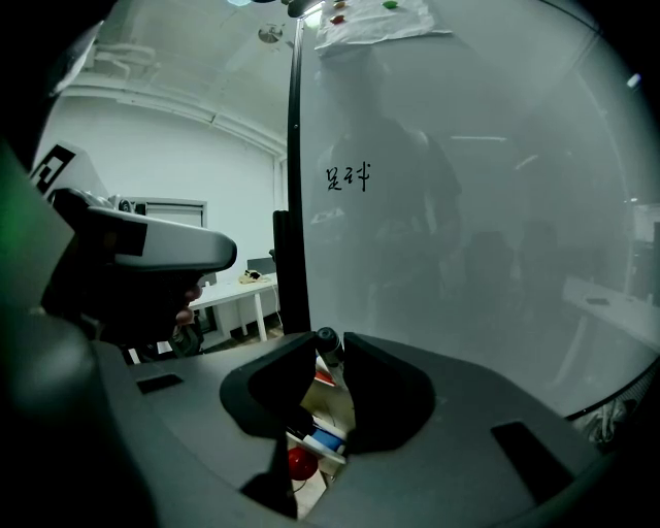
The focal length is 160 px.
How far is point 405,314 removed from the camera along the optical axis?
0.136 m

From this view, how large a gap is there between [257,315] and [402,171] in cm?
178.5

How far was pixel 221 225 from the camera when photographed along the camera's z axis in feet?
5.781

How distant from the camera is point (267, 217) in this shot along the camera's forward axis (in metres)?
2.335

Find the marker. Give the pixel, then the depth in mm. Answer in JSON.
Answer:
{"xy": [329, 343], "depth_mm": 95}

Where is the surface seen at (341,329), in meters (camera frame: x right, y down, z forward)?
(0.013, 0.078, 0.170)

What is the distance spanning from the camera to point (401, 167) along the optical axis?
0.120m

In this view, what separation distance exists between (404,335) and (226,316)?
2.222 m

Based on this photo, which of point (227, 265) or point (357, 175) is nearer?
point (227, 265)

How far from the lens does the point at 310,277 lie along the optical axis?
181 mm

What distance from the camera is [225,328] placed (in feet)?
5.620

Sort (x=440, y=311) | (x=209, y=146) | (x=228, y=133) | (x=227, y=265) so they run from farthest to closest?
(x=228, y=133) → (x=209, y=146) → (x=440, y=311) → (x=227, y=265)

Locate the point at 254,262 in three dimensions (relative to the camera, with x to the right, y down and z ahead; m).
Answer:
(-1.051, 0.015, 2.030)

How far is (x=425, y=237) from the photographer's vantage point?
12.1 cm

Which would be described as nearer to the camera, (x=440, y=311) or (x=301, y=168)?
(x=440, y=311)

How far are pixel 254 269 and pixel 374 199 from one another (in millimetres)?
2190

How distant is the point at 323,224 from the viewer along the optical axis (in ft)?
0.539

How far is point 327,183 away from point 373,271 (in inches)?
4.10
